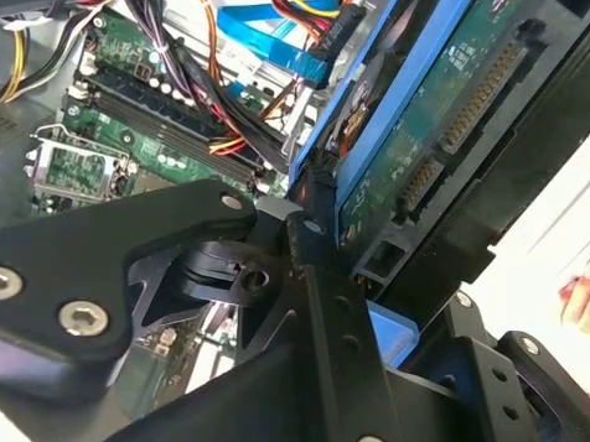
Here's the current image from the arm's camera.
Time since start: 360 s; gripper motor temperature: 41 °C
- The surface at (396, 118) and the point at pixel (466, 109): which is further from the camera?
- The surface at (396, 118), by depth.
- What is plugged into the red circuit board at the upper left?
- The circuit board at the upper left is green, not red.
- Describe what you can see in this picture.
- A black gripper reaches into an open computer with green circuit boards, bundles of coloured wires and a part held in a blue frame.
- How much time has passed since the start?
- 360 s
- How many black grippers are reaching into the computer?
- There is one black gripper reaching in.
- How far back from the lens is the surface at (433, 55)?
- The camera is 11 cm from the surface at (433, 55).
